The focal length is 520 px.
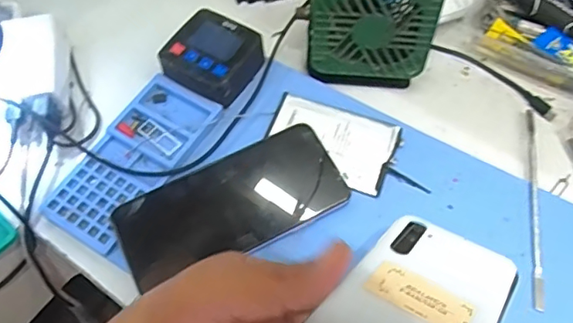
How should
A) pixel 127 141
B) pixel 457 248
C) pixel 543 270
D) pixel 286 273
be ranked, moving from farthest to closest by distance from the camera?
pixel 127 141
pixel 543 270
pixel 457 248
pixel 286 273

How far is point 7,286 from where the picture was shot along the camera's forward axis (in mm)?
421

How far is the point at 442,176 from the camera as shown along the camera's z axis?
0.410 metres

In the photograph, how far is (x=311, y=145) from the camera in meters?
0.408

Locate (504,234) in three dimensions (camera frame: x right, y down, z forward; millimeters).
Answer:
(161, 54, 385)

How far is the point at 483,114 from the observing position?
1.465 feet

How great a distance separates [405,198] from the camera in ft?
1.310

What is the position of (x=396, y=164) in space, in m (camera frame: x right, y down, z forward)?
(0.087, 0.002, 0.412)

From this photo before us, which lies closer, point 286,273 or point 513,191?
point 286,273

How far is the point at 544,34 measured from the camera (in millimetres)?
463

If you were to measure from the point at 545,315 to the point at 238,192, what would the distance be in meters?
0.230

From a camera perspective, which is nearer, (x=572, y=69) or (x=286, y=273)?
(x=286, y=273)

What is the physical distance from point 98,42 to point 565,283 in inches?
17.55

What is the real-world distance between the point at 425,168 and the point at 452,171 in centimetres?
2.2

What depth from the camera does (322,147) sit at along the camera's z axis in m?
0.410

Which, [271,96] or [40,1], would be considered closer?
[271,96]

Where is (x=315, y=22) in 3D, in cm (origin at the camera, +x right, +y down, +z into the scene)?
(2.3, -10.9, 40.9)

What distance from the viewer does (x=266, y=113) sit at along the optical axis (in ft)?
1.442

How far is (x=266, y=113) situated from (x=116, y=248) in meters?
0.161

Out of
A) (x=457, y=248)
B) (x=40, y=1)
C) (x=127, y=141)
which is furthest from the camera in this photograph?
(x=40, y=1)

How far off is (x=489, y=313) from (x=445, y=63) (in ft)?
0.924

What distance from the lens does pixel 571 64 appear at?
0.448 meters

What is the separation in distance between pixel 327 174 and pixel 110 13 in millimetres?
287
